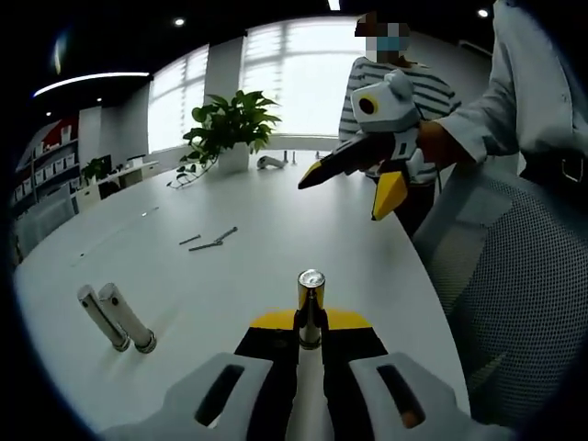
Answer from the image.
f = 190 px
Which is the more distant of the point at (288, 87) and the point at (410, 284)? Answer in JSON.
Answer: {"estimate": "point at (288, 87)"}
Camera distance of the point at (145, 177) in cm? Answer in JSON.
Answer: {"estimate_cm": 223.3}
What's the camera's distance to the point at (198, 333) in cm? Answer in JSON.
Answer: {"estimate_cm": 12.8}
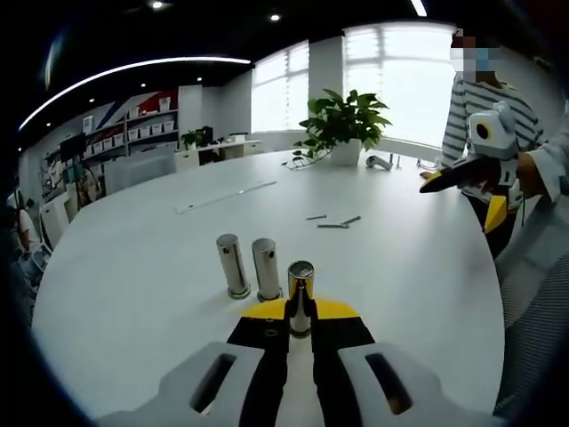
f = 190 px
Which is the more distant of the point at (432, 125) and the point at (253, 90)? Answer in JSON.
Answer: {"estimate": "point at (253, 90)"}
Camera distance of the point at (397, 77) in cm? Answer in JSON.
Answer: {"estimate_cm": 165.6}
What's the camera's distance to the point at (436, 145) in cm? Answer in JSON.
Answer: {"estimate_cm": 168.0}
